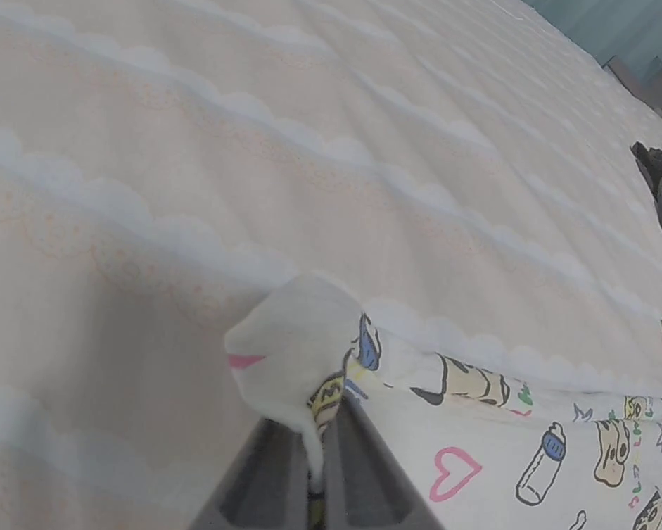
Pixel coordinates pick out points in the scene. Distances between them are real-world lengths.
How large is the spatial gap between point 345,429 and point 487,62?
0.410m

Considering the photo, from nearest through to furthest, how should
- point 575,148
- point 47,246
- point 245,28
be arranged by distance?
point 47,246 → point 245,28 → point 575,148

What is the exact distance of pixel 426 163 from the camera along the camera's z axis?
0.206 m

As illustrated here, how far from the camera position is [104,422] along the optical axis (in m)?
0.093

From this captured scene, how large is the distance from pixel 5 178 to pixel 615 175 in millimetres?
570

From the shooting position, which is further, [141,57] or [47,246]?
[141,57]

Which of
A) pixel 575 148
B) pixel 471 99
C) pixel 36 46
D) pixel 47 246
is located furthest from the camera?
pixel 575 148

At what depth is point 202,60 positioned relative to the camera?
0.538ft

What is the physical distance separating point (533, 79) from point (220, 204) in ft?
1.525

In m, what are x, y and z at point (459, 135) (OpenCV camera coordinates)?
(0.092, -0.088, 0.238)

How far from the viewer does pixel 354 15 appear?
256 mm

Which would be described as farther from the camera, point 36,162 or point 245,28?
point 245,28

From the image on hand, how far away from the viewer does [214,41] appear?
0.173 m

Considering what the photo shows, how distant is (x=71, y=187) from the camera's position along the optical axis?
112 millimetres

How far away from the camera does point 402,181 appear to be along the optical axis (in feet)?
0.623

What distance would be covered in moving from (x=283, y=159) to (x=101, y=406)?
4.76 inches

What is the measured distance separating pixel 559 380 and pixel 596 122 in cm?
50.7

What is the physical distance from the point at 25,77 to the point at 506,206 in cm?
27.8

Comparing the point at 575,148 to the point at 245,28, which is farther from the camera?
the point at 575,148

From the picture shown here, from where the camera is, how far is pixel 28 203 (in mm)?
102

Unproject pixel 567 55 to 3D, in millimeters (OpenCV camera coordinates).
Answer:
(545, -447, 650)

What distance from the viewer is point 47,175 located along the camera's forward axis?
0.109m

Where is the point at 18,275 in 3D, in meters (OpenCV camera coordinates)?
(-0.099, 0.008, 0.094)
